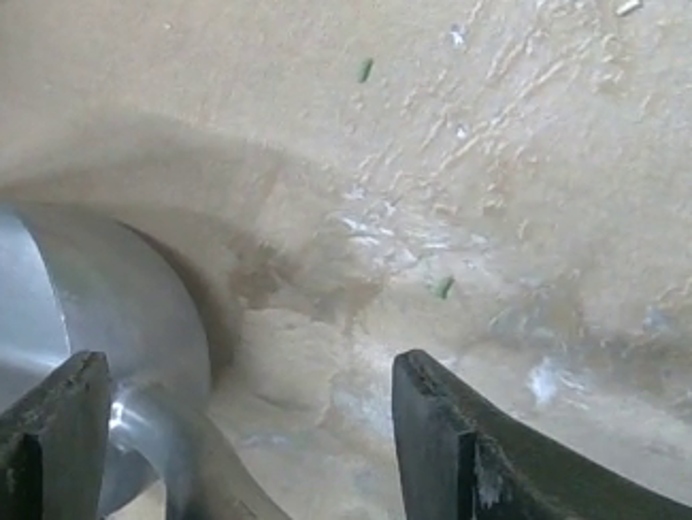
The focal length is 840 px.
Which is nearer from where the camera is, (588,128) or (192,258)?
(588,128)

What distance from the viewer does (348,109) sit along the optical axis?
19.8cm

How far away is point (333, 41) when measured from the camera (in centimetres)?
19.6

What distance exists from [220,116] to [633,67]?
101 mm

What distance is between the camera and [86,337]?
0.192m

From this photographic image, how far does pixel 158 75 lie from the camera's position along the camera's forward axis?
0.225m

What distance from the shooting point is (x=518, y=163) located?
180 millimetres

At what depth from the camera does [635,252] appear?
0.172 metres

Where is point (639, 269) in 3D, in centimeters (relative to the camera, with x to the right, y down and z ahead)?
(5.8, 0.2, 17.3)

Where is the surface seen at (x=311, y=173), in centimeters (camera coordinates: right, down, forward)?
(-0.9, -2.1, 20.7)

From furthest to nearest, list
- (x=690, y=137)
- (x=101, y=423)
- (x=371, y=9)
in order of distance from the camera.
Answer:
(x=371, y=9) → (x=690, y=137) → (x=101, y=423)

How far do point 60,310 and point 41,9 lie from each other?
0.339 feet

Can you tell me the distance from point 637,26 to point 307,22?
0.074m

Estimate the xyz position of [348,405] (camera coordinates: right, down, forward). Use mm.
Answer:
(0, 37, 215)

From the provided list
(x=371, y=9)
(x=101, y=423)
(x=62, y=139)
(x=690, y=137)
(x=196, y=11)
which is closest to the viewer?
(x=101, y=423)

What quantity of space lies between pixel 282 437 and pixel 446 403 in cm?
12.0

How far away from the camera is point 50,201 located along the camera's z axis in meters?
0.257

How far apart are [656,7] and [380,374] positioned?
101 mm

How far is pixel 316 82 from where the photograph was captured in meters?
0.201

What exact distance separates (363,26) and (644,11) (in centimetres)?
6.0

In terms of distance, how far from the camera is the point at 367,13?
19.1 cm

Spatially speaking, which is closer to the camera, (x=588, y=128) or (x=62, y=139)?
(x=588, y=128)

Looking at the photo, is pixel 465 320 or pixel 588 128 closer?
pixel 588 128
